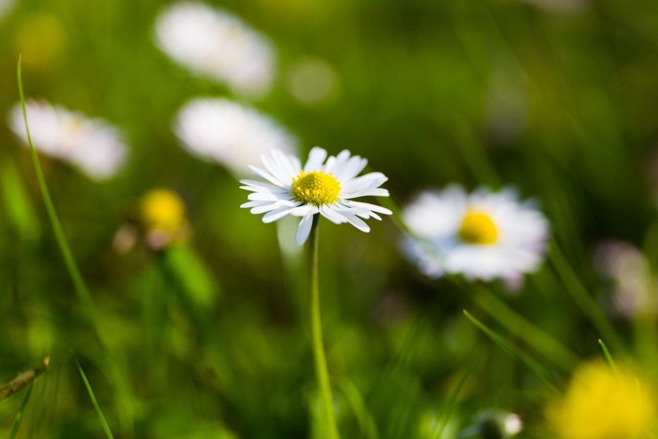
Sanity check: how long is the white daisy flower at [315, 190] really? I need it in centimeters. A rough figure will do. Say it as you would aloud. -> Two centimetres
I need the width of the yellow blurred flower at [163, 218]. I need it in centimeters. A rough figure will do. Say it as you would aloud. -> One centimetre
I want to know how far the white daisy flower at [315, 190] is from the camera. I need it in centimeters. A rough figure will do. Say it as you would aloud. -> Fourteen centimetres
